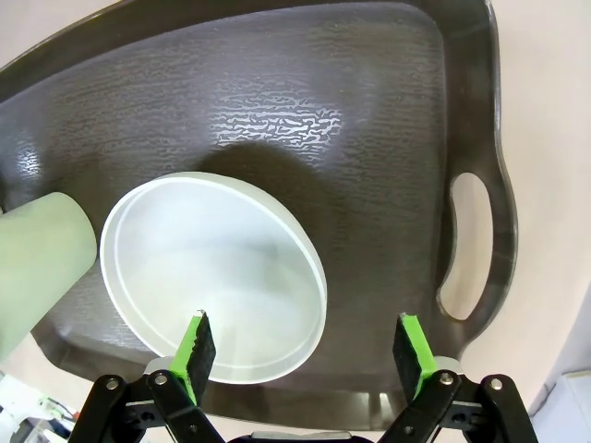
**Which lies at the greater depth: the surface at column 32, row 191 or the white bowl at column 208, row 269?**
surface at column 32, row 191

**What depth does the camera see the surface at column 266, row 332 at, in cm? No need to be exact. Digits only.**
18

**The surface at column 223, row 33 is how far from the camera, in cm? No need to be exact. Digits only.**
15

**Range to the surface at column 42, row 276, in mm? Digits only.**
160

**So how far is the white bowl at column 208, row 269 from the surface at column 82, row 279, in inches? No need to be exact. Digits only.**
6

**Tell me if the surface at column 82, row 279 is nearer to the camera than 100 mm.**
No

